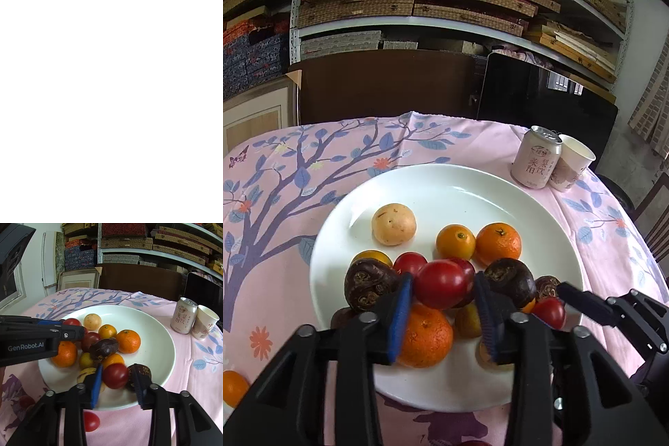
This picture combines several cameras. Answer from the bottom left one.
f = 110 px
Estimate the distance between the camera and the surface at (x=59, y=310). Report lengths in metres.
0.357m
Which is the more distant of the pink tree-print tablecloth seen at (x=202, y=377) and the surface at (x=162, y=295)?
The surface at (x=162, y=295)
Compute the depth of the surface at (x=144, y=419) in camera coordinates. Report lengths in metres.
0.104m
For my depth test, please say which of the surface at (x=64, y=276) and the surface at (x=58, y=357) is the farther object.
The surface at (x=64, y=276)
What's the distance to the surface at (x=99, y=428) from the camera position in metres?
0.097m
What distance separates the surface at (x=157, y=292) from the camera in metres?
0.892m
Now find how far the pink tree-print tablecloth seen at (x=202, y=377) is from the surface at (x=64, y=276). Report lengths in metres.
1.550m
